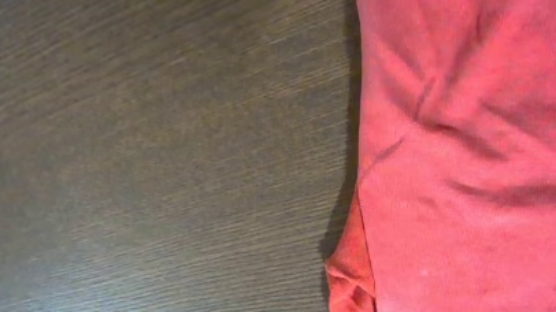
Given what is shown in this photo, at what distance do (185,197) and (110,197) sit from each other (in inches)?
1.83

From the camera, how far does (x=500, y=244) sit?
7.87 inches

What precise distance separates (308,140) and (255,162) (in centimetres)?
2.9

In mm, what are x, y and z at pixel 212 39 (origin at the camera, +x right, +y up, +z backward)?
(-32, 56, -216)

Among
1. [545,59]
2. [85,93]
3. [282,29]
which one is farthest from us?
[85,93]

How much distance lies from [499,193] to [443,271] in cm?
4.2

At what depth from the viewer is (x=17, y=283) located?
27.0 cm

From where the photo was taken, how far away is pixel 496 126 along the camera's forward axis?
189 mm

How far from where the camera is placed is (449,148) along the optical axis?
19.4 cm

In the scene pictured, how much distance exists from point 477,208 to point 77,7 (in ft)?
0.711

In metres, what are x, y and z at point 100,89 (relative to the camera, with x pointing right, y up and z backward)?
(-0.095, 0.035, -0.233)

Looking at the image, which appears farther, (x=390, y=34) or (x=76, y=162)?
(x=76, y=162)

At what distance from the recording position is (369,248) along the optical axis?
206 millimetres

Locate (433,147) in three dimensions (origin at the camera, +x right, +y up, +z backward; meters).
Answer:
(0.065, 0.003, -0.194)

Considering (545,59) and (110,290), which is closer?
(545,59)

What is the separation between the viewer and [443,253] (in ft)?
0.670

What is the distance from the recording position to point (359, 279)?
8.23 inches

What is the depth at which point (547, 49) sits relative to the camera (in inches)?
7.04

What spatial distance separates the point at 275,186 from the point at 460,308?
10.3 centimetres

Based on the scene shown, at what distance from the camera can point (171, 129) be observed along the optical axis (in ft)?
0.749

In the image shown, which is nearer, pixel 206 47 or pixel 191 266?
pixel 206 47

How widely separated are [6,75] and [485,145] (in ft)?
0.818

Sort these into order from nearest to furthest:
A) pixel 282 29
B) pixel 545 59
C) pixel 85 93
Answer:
pixel 545 59 → pixel 282 29 → pixel 85 93
